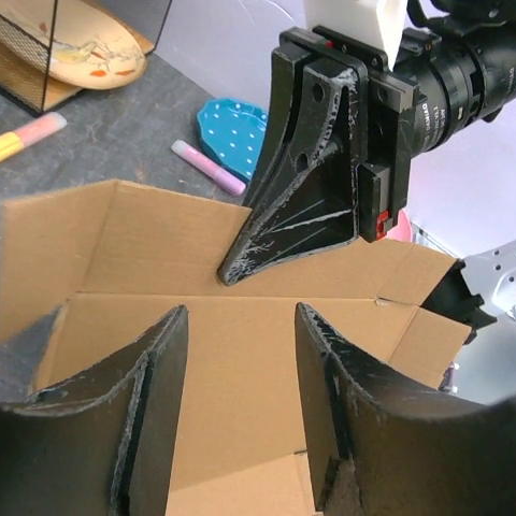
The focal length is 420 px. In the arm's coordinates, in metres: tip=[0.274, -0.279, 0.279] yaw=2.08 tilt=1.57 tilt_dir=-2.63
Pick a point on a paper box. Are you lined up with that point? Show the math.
Paper box: at (117, 253)
Spot straight below the gripper: (100, 472)
Offset right in the picture ≈ -0.043 m (measured in the arm's xy plane; from this camera angle, the point appears right of the landing spot)
Offset up in the picture ≈ 0.044 m
Picture right, in the arm's axes = (cos(yaw), sin(yaw)) = (cos(2.08), sin(2.08)) = (-0.487, 0.873)
Picture up, in the arm's axes = (-sin(yaw), cos(yaw)) = (-0.873, -0.487)
Move = offset right · picture right + offset up · picture up = -0.043 · (-0.487, 0.873) + 0.044 · (-0.873, -0.487) = (-0.017, -0.059) m
New position = tip + move = (0.274, -0.279) + (-0.017, -0.059) = (0.257, -0.338) m
Distance to move = √((-0.017)² + (-0.059)²) = 0.061 m
Lined up (within 0.02 m)? 0.061 ≥ 0.02, so no
